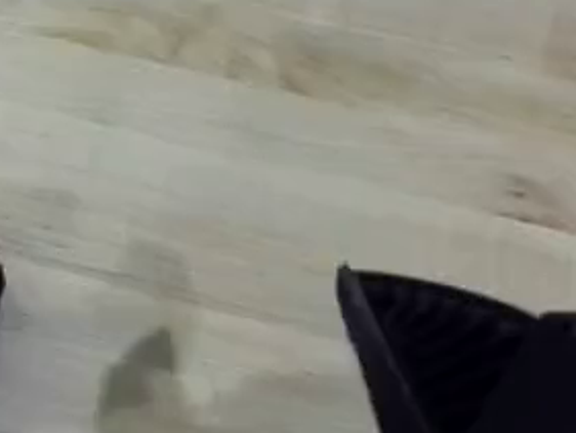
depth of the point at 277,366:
41.9 centimeters
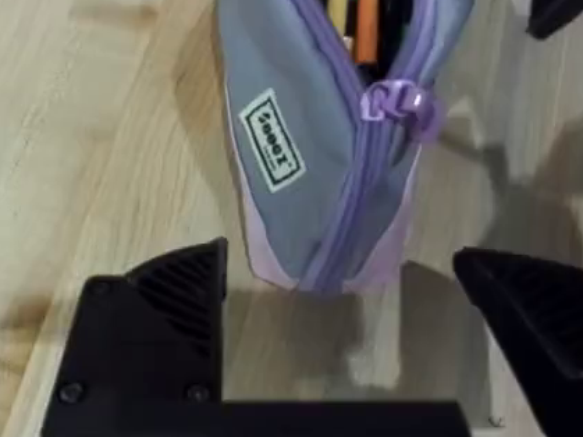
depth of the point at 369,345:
25.3 centimeters
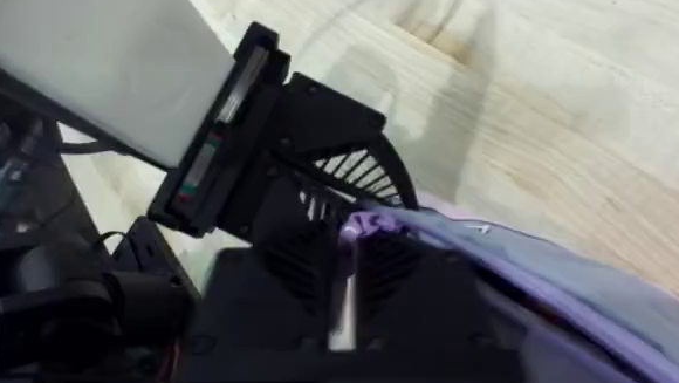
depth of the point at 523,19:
29.1 centimeters
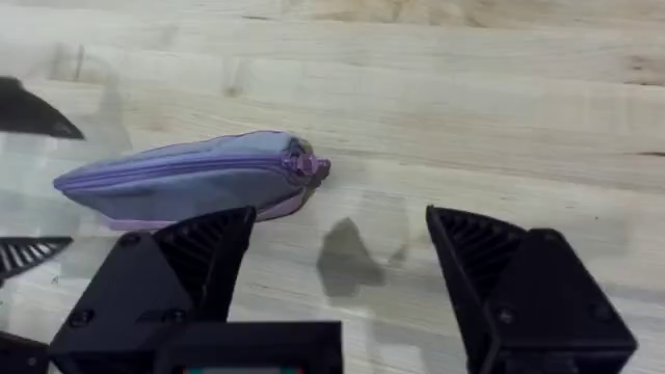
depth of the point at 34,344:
39.9 centimeters
